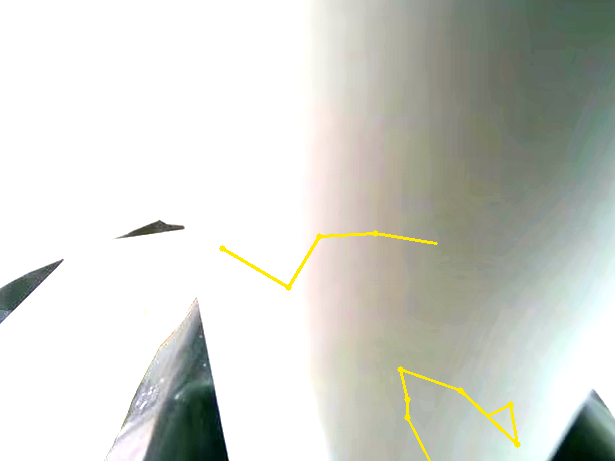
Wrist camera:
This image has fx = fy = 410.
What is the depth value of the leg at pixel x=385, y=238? 4.9 cm.
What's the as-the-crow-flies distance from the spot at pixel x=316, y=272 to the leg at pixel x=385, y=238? 1.0 cm.
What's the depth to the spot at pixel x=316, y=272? 5.2 cm.
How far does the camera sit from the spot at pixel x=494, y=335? 5.5 cm.
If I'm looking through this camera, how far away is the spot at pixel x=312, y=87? 4.6 cm.
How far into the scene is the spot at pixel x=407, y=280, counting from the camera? 5.1 cm.
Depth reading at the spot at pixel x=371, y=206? 4.9 cm.
